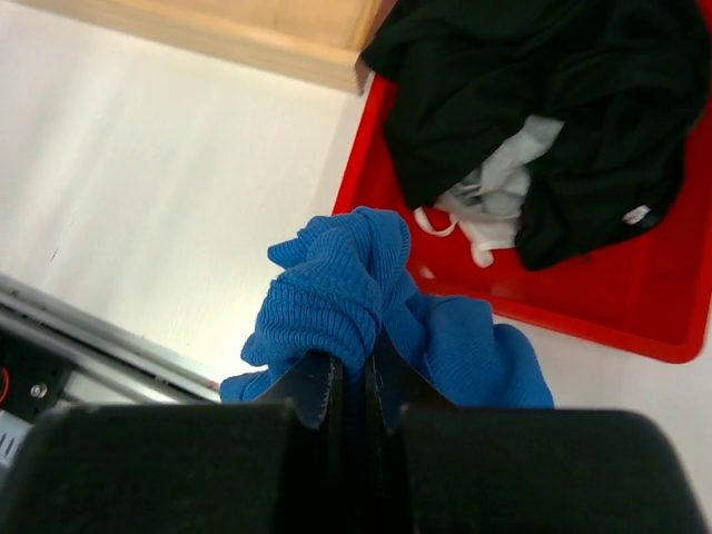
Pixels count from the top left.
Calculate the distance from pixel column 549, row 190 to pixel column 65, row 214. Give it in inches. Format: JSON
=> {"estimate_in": 19.4}
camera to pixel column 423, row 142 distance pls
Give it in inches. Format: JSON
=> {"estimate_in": 13.6}
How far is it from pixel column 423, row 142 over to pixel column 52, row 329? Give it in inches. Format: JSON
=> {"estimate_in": 16.7}
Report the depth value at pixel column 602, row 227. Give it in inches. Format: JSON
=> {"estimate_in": 14.0}
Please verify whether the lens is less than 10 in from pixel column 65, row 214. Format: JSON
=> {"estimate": false}
